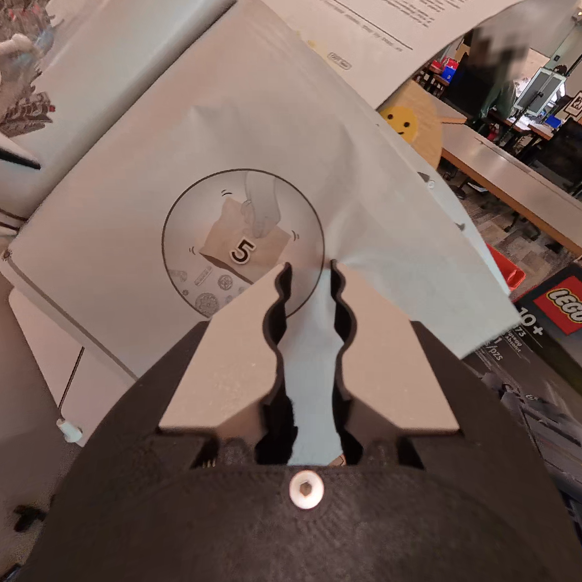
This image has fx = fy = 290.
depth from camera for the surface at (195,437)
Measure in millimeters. 63 mm
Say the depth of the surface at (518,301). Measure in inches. 10.8 in
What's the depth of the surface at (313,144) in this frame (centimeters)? 14.7 cm
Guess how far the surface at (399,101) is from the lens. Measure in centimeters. 15.9 cm
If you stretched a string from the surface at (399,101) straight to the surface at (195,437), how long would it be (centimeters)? 18.8 cm
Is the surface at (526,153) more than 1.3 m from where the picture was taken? yes
